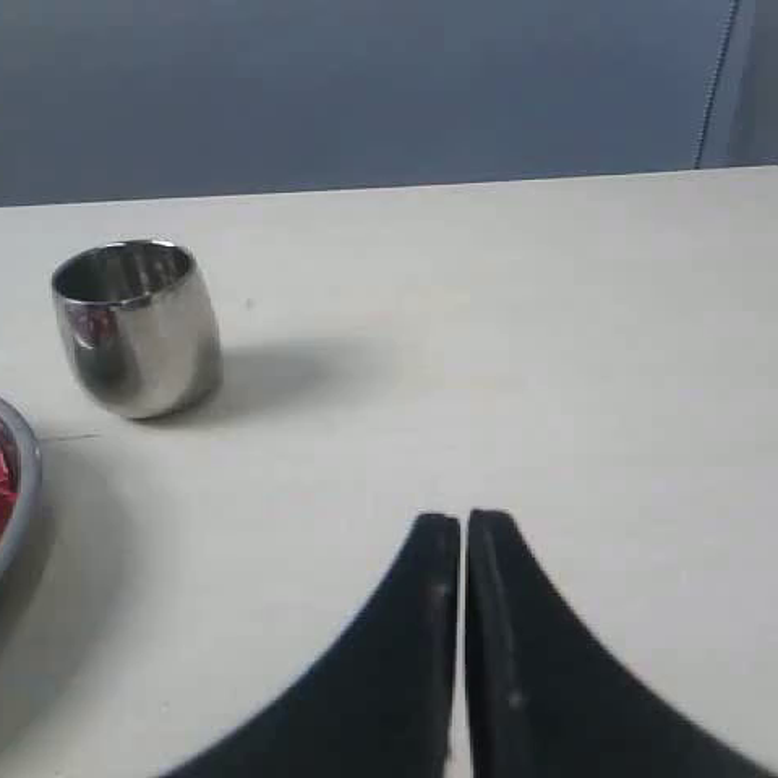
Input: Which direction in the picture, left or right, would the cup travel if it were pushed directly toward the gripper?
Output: right
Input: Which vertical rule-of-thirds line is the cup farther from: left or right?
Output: right
